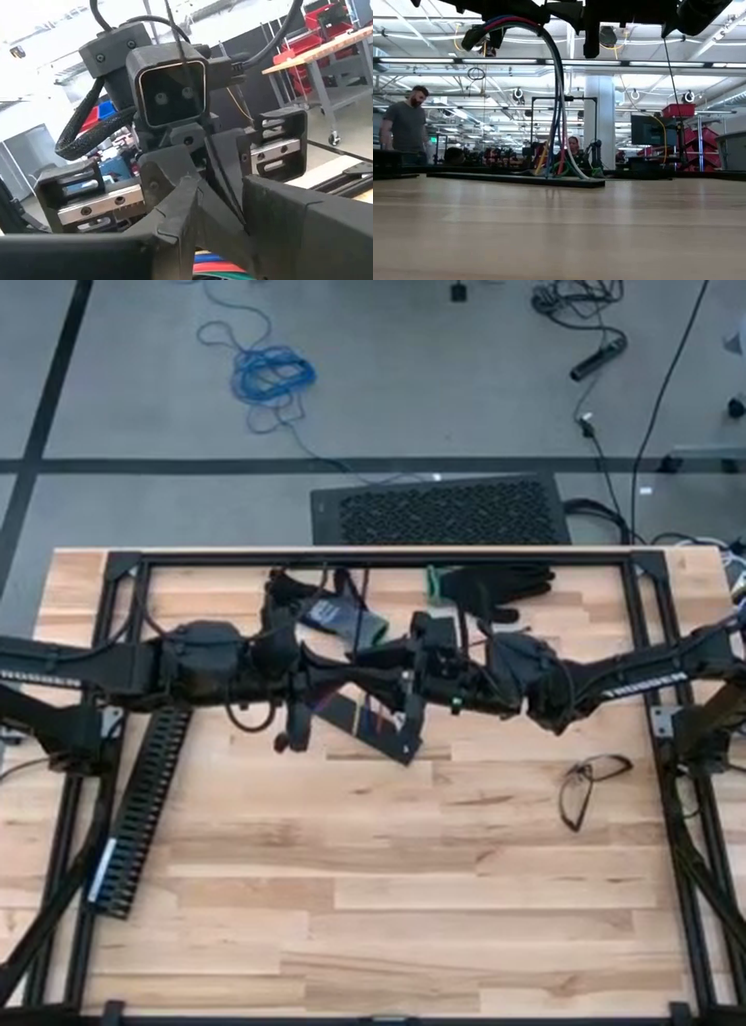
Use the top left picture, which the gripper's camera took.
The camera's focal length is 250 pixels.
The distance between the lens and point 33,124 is 4.5 m.
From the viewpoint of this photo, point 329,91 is 3.5 m away.
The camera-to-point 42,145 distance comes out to 4.7 m.
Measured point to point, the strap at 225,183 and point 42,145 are 5.3 m apart.
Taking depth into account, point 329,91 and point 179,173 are 4.0 m apart.
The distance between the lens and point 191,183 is 0.1 m.
